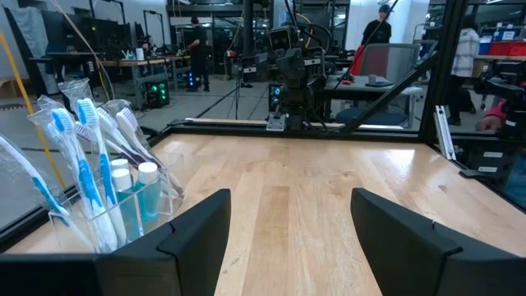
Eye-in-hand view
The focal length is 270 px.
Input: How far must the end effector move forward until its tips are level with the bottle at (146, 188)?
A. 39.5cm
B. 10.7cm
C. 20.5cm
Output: C
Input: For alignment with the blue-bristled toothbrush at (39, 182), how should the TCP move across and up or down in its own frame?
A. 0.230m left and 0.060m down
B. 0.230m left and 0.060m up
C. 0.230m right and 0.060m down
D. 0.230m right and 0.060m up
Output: A
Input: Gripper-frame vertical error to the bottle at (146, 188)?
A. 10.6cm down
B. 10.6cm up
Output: A
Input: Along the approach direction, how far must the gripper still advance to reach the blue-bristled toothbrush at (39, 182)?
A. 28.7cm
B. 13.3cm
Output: B
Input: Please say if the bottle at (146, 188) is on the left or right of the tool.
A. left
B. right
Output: A
